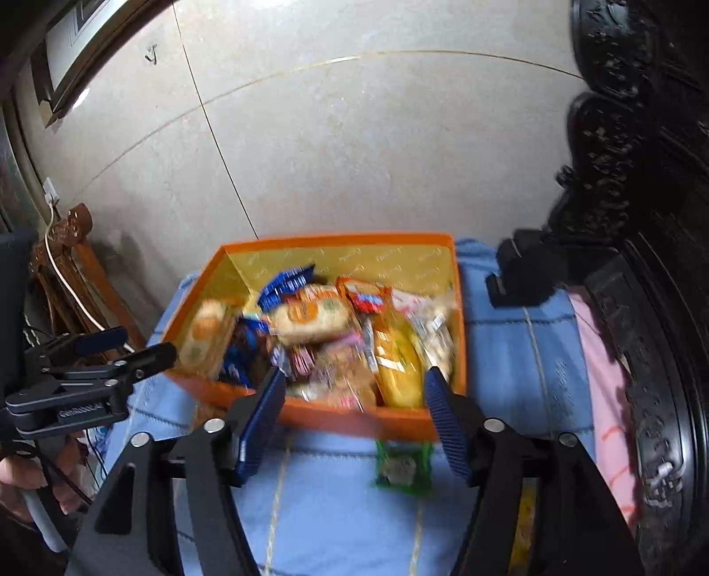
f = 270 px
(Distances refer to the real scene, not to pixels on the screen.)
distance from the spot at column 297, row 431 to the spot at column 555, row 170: 48 centimetres
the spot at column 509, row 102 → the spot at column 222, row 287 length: 48 centimetres
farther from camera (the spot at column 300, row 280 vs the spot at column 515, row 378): the spot at column 300, row 280
